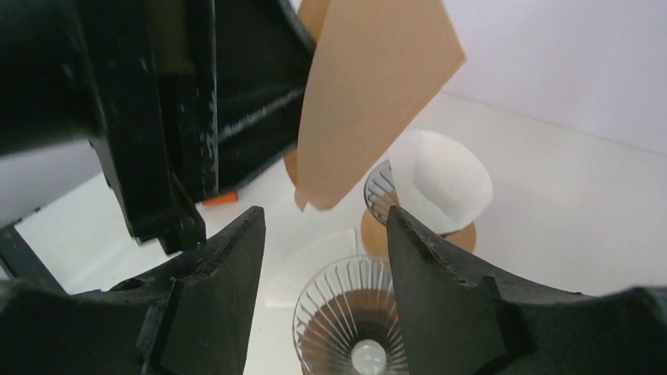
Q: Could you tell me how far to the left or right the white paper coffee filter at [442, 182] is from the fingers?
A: 11.3 centimeters right, approximately.
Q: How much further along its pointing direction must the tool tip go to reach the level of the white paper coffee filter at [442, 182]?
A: About 13.8 centimeters, forward only.
